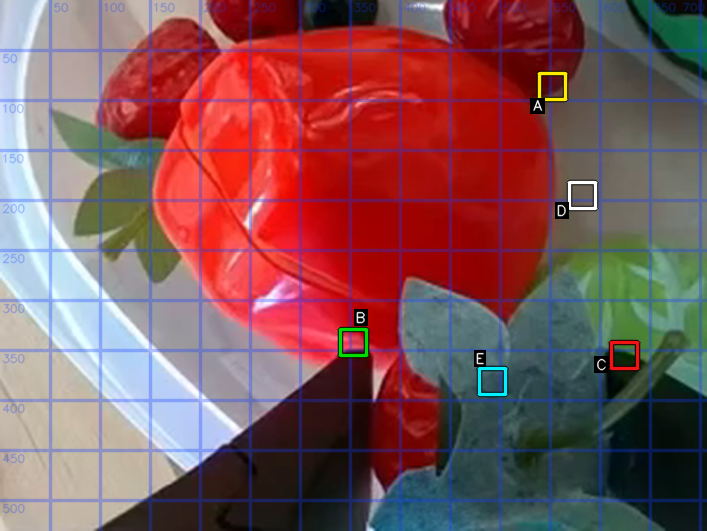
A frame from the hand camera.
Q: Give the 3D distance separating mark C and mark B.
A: The distance of mark C from mark B is about 3.7 cm.
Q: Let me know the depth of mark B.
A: Mark B appears at a camera distance of 10.6 cm.
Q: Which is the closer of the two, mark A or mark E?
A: Out of mark A and mark E, closest to the camera is mark E.
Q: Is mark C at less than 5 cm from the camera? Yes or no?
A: no
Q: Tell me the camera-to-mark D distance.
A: The depth of mark D is 15.5 cm.
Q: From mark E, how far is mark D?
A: The direct distance between mark E and mark D works out to 8.4 cm.
